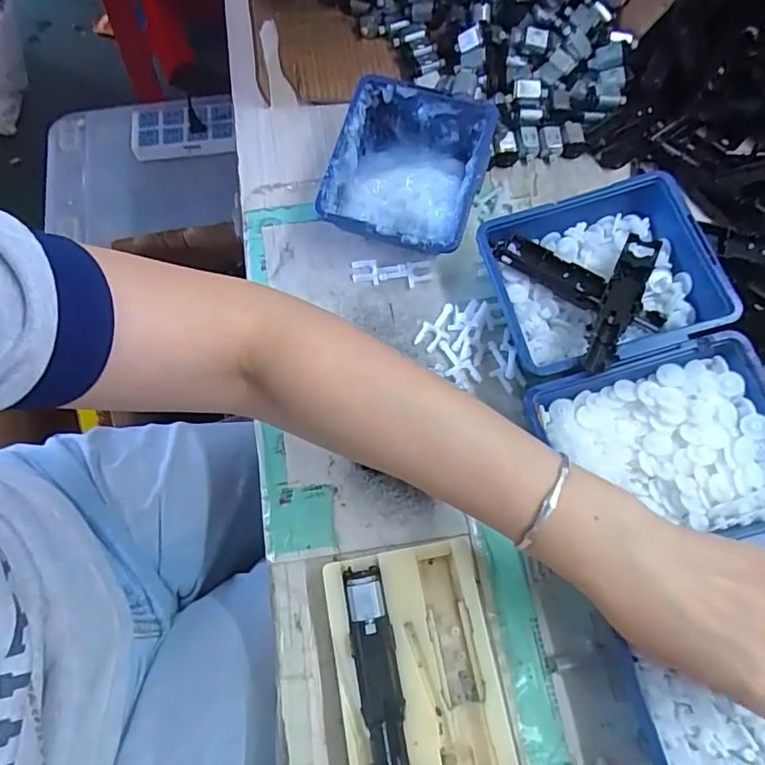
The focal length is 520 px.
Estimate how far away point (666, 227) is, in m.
0.340
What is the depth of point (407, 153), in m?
0.374
